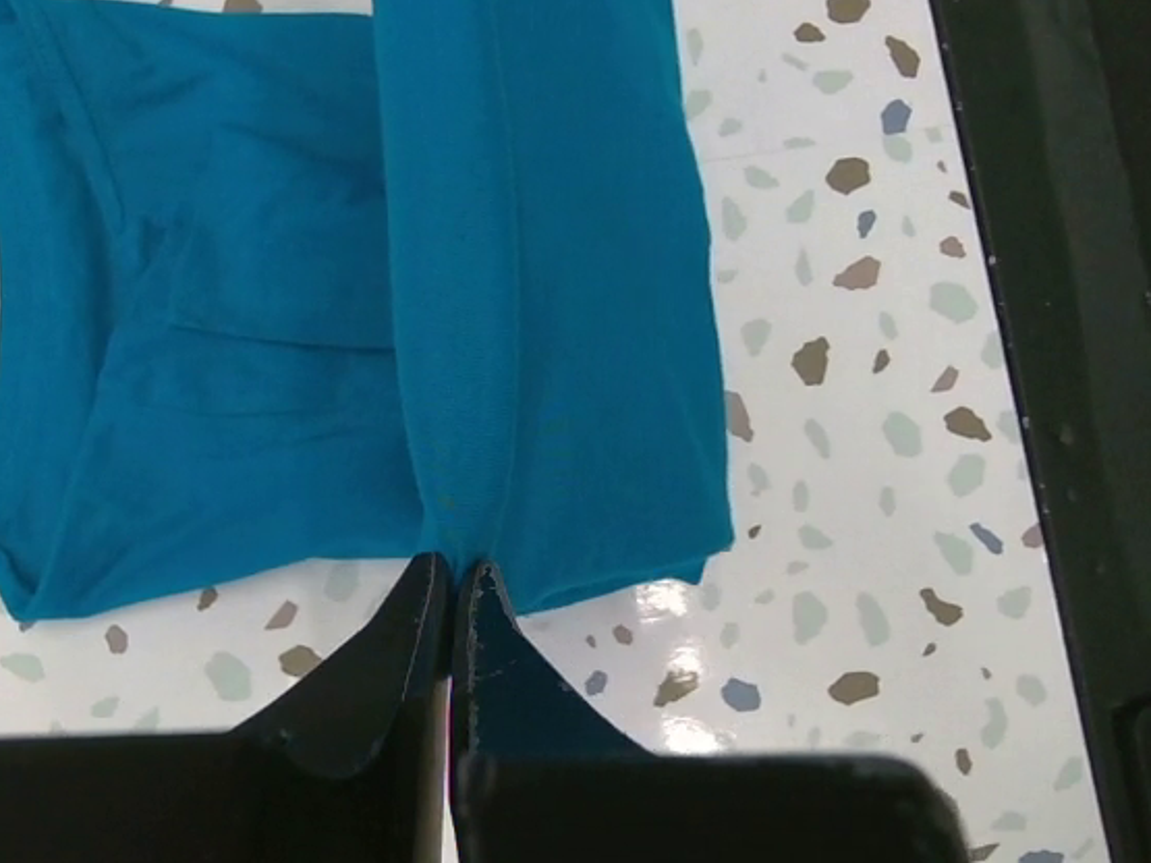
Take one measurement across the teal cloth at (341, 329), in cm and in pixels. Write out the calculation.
Physical span ≈ 20.5 cm
Endpoints: (336, 16), (345, 557)
Apparent span = √((345 − 336)² + (557 − 16)²) = 541 px
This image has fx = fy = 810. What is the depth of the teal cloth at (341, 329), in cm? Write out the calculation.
Distance from the camera = focal length × physical span ÷ apparent span = 810 × 20.5 ÷ 541 = 30.7 cm
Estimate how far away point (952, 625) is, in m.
0.32
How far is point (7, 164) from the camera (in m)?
0.29
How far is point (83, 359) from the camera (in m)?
0.29
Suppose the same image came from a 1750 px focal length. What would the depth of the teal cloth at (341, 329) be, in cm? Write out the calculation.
Distance from the camera = focal length × physical span ÷ apparent span = 1750 × 20.5 ÷ 541 = 66.3 cm
